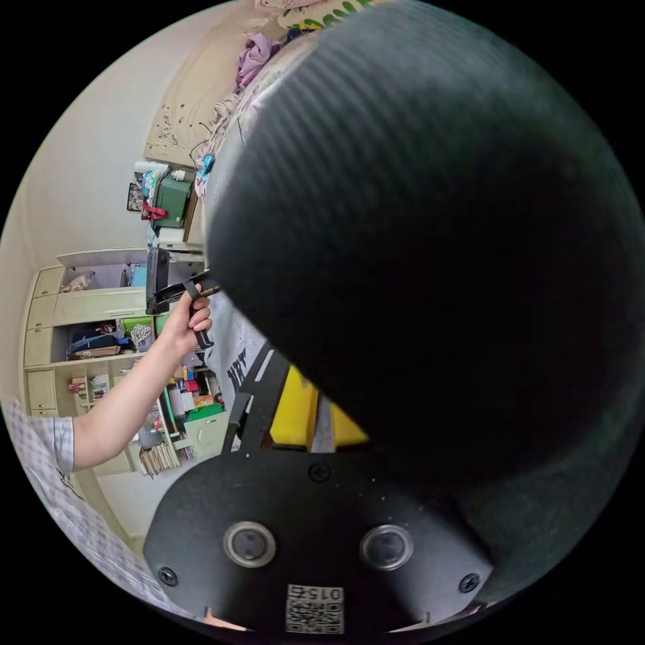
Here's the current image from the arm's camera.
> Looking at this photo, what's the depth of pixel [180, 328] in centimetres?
about 28.2 cm
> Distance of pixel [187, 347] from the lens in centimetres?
about 29.8 cm
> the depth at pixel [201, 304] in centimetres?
about 30.1 cm
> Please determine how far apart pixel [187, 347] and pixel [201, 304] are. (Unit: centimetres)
about 8.4 cm
